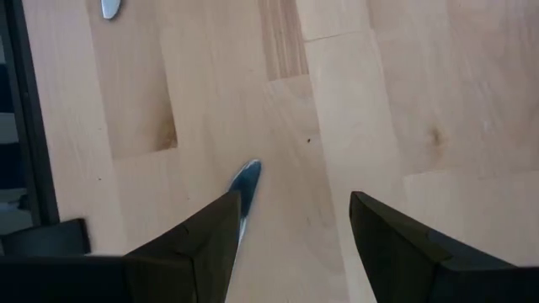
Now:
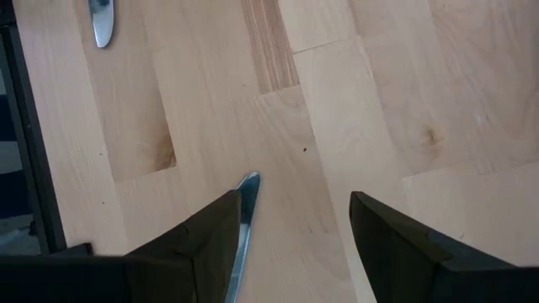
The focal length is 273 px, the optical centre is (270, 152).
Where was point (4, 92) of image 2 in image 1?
[4, 60]
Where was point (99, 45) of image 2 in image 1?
[106, 15]
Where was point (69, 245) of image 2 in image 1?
[62, 219]
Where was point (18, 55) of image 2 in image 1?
[18, 19]
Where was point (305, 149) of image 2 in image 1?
[309, 140]
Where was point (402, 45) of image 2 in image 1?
[415, 43]
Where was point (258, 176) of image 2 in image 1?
[259, 164]
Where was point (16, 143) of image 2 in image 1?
[13, 114]
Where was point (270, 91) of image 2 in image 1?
[278, 79]
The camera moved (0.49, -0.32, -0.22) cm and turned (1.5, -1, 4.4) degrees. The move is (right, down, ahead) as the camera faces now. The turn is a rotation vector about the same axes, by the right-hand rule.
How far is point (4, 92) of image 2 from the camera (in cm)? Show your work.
Same point in image 1: (4, 60)
Lens distortion: small
Without the rotation = (4, 60) rotated by (-1.5, 1, -4.4) degrees = (9, 89)
Shift in x = 9 - 4 = 5 px, too small to triangulate
Depth by eye ≈ 18.9 cm
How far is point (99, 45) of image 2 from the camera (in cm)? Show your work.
Same point in image 1: (106, 15)
Lens distortion: small
Without the rotation = (106, 15) rotated by (-1.5, 1, -4.4) degrees = (105, 38)
Shift in y = 38 - 45 = -7 px, too small to triangulate
Depth by eye ≈ 18.6 cm
